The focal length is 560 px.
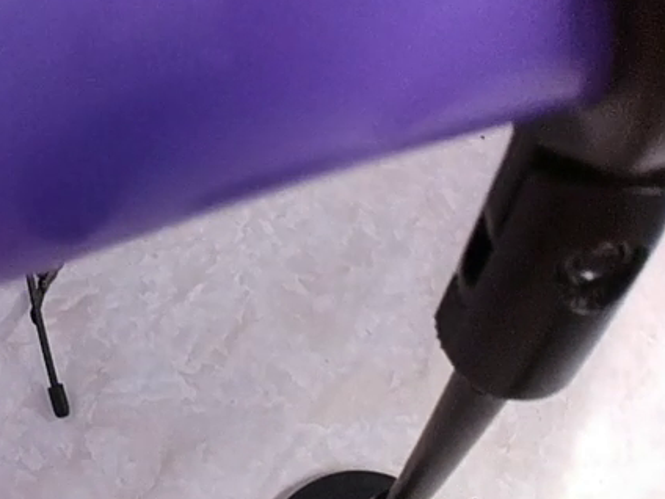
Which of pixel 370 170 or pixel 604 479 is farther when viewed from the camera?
pixel 370 170

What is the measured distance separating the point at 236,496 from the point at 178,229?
8.26 inches

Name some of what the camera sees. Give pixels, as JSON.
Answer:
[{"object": "microphone", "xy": [221, 61]}]

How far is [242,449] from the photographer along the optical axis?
0.326 meters

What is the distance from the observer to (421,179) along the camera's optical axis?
480 mm

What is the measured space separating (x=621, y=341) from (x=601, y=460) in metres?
0.104

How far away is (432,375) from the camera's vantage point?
36.9 cm

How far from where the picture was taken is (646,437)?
0.353m

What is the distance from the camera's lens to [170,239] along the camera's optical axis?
1.364 ft

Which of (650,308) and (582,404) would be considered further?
(650,308)

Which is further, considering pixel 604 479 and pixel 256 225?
pixel 256 225

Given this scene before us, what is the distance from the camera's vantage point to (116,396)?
1.104 ft

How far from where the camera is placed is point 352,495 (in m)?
0.304

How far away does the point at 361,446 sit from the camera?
33.6 centimetres

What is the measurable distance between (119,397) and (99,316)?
0.216ft

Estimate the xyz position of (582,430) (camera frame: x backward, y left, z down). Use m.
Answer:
(-0.354, -0.180, 0.126)

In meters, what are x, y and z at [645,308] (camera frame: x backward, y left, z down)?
(-0.423, -0.269, 0.048)

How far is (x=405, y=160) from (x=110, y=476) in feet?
1.156
